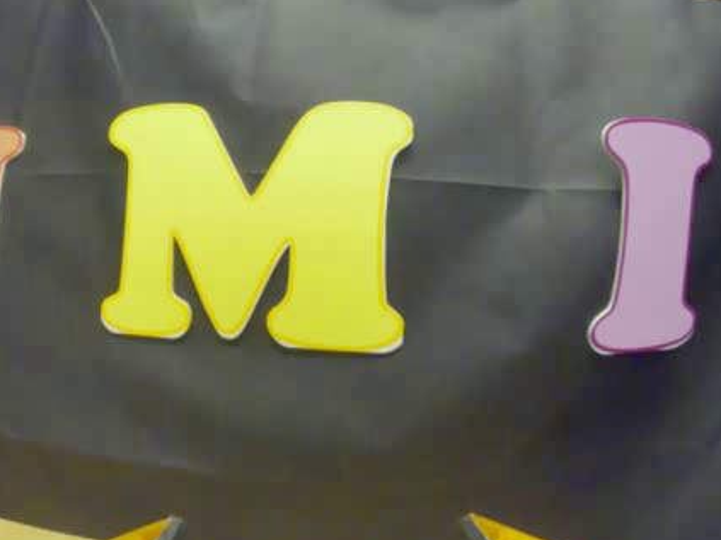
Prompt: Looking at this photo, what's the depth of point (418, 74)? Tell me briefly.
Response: Depth: 620 mm.

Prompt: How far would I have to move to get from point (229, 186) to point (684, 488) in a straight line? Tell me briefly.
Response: Roughly 746 mm.

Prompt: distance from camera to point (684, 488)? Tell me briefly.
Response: 604 mm.

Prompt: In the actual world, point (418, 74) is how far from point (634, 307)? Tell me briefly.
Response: Looks like 403 mm.

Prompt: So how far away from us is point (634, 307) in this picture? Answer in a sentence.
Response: It's roughly 584 mm from the lens.

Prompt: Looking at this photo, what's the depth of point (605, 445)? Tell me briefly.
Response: Roughly 606 mm from the viewpoint.

